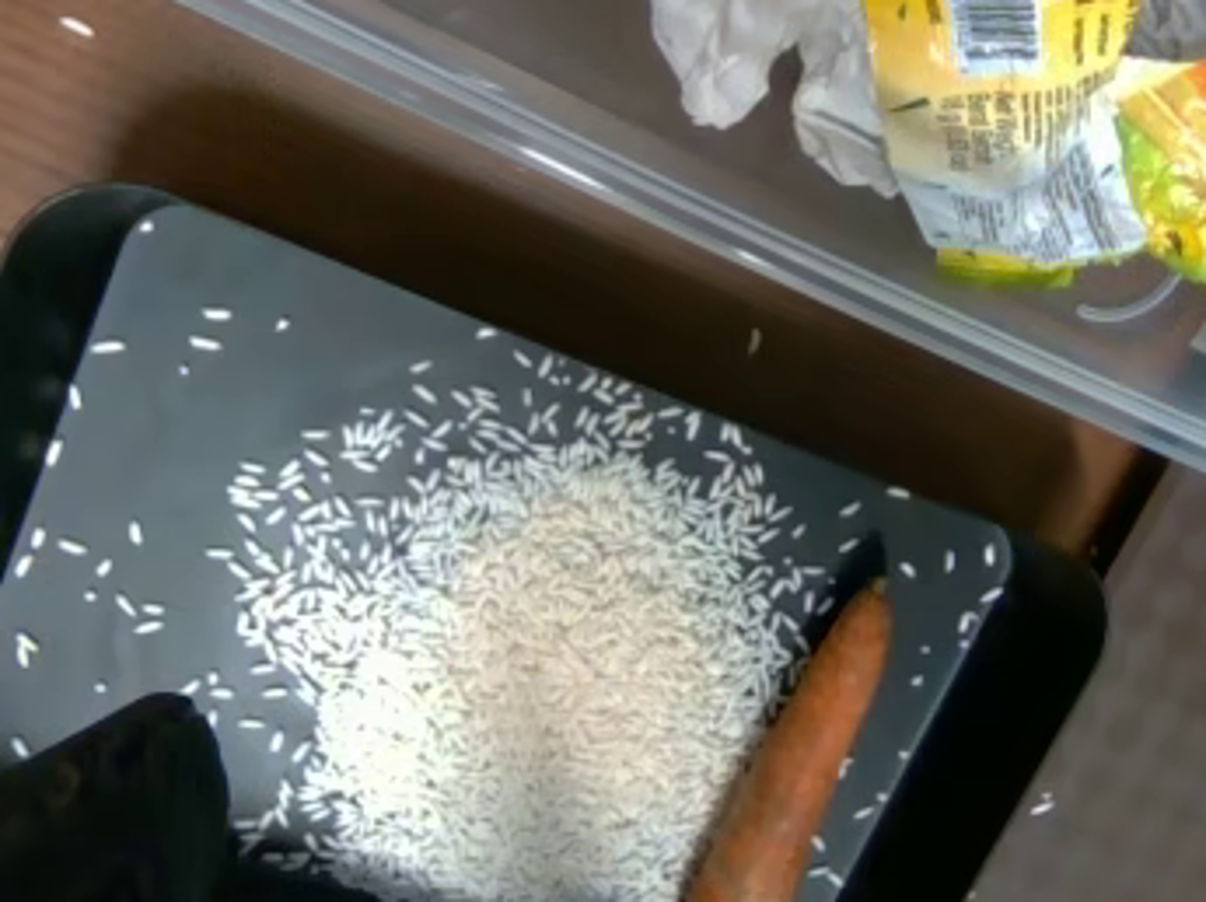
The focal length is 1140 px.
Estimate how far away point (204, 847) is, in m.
0.096
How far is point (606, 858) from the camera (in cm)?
32.7
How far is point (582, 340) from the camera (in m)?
0.292
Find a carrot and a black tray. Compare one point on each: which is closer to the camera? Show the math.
Carrot: pixel (777, 805), depth ≈ 31.1 cm
Black tray: pixel (124, 256), depth ≈ 26.6 cm
Depths: 26.6 < 31.1
Closer: black tray
